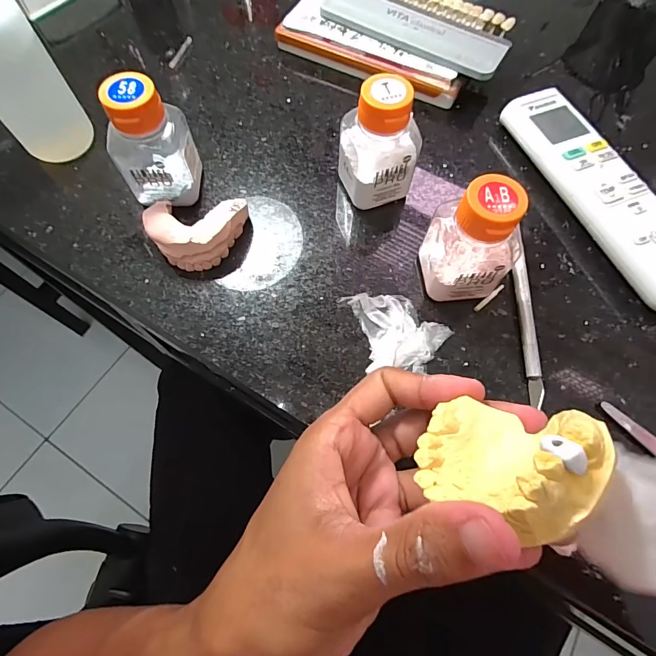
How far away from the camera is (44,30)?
1.152 ft

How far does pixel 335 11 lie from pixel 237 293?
0.248 m

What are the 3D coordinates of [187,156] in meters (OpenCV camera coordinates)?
(-0.088, -0.108, 0.247)

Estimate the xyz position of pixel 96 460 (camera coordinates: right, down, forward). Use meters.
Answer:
(-0.599, 0.342, 1.018)

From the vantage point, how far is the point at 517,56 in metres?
0.335

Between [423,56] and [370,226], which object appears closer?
[370,226]

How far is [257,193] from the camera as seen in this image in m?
0.274

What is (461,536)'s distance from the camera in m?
0.106

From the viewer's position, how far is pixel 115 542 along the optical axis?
463 millimetres

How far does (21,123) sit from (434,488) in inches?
12.52

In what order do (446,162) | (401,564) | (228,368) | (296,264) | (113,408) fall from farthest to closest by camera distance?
(113,408), (446,162), (296,264), (228,368), (401,564)

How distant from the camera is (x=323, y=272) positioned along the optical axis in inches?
9.90

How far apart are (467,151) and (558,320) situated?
143mm

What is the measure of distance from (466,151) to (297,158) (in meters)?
0.126

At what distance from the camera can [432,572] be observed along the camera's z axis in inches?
4.22

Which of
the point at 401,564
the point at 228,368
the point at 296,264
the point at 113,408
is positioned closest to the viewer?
the point at 401,564

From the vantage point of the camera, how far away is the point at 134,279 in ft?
0.810

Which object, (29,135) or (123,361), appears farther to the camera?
(123,361)

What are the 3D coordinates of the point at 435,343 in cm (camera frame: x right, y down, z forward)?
(6.3, 0.9, 23.3)

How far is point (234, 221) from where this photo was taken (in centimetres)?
24.0

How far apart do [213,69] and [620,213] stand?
12.50 inches

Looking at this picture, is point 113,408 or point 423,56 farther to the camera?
point 113,408

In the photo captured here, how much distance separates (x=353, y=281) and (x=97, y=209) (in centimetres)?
18.2
